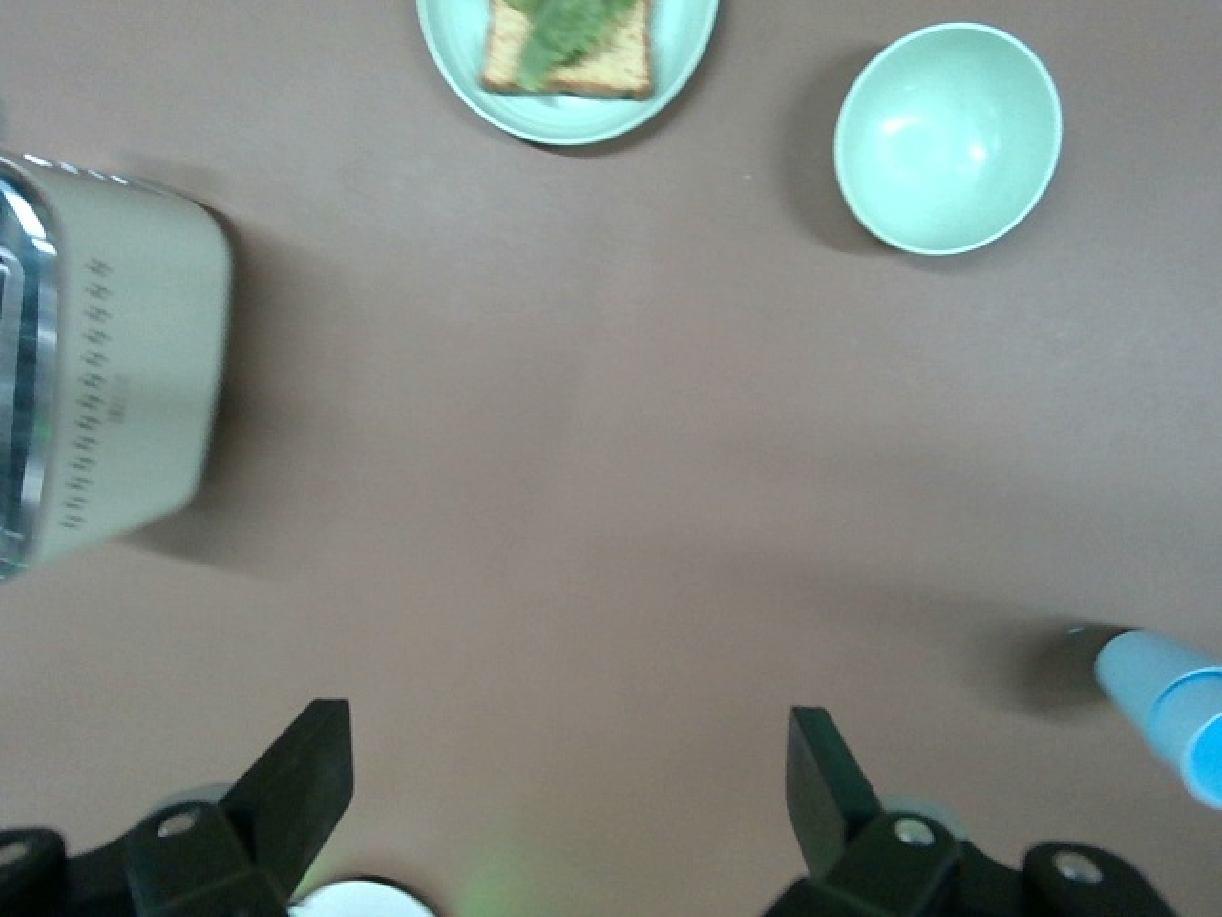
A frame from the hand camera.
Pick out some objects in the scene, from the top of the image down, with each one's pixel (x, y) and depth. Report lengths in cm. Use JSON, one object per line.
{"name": "mint green plate", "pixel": [455, 31], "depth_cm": 49.6}
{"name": "bread slice", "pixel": [621, 67], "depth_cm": 48.7}
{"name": "mint green bowl", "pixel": [949, 136], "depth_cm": 48.2}
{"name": "blue cup", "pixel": [1169, 690], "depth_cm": 48.4}

